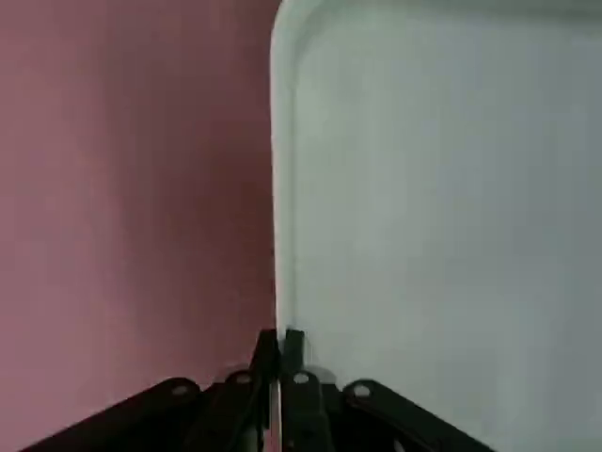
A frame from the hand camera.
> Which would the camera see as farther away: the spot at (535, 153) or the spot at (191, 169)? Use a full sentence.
As for the spot at (535, 153) and the spot at (191, 169), the farther away is the spot at (191, 169).
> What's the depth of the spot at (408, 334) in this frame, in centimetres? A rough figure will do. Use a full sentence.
The distance from the camera to the spot at (408, 334) is 16 centimetres.
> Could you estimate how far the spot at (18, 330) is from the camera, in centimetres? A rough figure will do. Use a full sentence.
The camera is separated from the spot at (18, 330) by 21 centimetres.
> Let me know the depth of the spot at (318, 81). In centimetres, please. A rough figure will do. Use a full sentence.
The distance between the lens and the spot at (318, 81) is 15 centimetres.
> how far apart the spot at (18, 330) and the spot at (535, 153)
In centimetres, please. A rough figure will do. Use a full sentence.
The distance from the spot at (18, 330) to the spot at (535, 153) is 29 centimetres.
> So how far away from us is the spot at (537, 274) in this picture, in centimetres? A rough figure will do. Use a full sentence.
The spot at (537, 274) has a depth from the camera of 16 centimetres.
